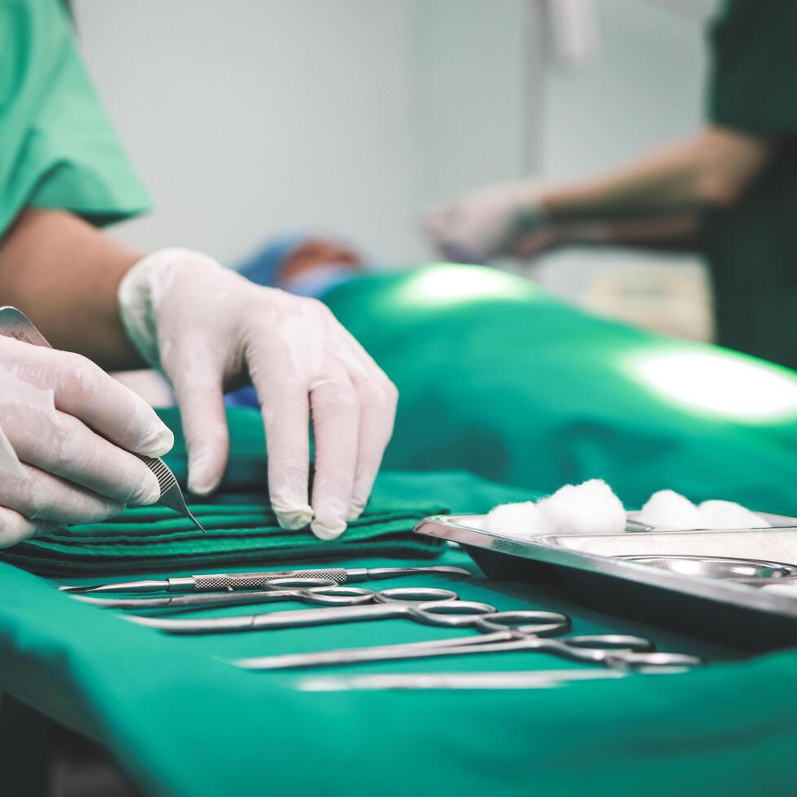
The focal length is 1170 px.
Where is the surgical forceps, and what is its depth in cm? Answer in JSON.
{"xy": [491, 644], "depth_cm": 37.2}
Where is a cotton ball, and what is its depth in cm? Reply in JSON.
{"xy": [584, 509], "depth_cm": 45.8}
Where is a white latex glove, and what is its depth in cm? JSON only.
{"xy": [282, 373], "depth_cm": 56.1}
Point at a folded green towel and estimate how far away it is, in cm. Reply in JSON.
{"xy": [221, 539], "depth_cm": 48.0}
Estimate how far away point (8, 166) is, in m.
0.707
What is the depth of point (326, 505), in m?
0.504
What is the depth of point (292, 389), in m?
0.555
